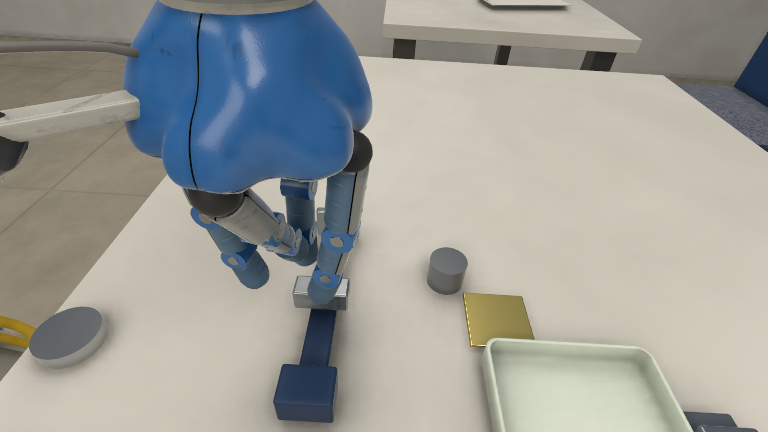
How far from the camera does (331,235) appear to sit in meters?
0.204

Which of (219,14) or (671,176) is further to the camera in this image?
(671,176)

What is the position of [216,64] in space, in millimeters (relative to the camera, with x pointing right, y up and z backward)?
(-53, 48, -127)

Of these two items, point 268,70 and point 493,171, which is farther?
point 493,171

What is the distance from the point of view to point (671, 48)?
9.122 ft

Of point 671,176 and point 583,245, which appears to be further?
point 671,176

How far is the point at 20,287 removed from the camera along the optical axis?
1.201 meters

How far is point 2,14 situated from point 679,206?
159.44 inches

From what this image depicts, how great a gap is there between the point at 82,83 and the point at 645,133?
2831mm

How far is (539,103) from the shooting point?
0.666m

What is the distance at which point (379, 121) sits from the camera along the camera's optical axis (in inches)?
23.10

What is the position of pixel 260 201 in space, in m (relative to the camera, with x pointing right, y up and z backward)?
(-0.053, 0.006, -0.172)

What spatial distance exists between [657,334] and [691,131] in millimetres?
444

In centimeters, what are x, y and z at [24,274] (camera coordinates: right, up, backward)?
(-111.6, -18.2, -124.0)

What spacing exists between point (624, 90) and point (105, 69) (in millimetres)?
2894

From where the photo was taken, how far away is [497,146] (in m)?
0.548

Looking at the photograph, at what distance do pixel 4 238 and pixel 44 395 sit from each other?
4.990ft

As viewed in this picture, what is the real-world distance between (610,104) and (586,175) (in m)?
0.258

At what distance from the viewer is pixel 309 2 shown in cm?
14.2

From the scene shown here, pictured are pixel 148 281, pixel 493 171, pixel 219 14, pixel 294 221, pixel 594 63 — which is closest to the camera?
pixel 219 14

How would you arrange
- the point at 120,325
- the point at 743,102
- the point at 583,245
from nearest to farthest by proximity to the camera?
1. the point at 120,325
2. the point at 583,245
3. the point at 743,102

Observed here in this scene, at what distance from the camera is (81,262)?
1.288 m

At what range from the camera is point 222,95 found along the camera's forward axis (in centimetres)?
12.7
